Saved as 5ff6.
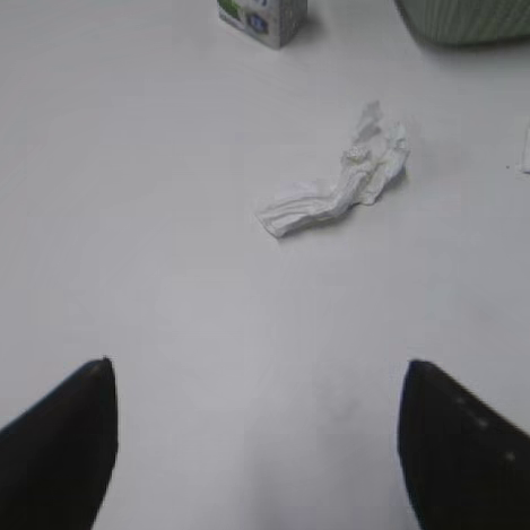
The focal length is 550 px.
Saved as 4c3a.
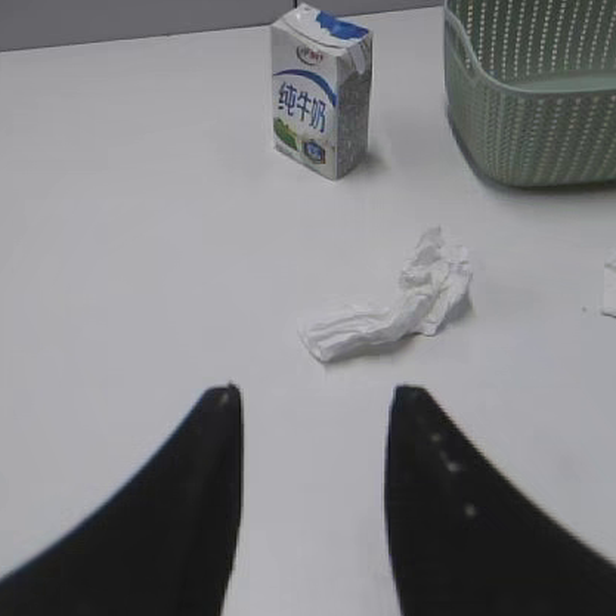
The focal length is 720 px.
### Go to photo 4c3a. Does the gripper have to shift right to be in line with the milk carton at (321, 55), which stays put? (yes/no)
Yes.

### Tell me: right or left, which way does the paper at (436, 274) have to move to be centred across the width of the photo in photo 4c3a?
Left.

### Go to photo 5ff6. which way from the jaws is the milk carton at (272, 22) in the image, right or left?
Right.

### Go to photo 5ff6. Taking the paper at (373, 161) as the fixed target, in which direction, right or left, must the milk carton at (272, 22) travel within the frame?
Right.

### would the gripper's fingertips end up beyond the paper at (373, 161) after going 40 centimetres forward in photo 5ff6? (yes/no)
Yes.

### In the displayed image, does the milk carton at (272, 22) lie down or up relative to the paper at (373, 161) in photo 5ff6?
Up.

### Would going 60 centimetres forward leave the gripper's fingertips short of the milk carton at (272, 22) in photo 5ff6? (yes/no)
No.

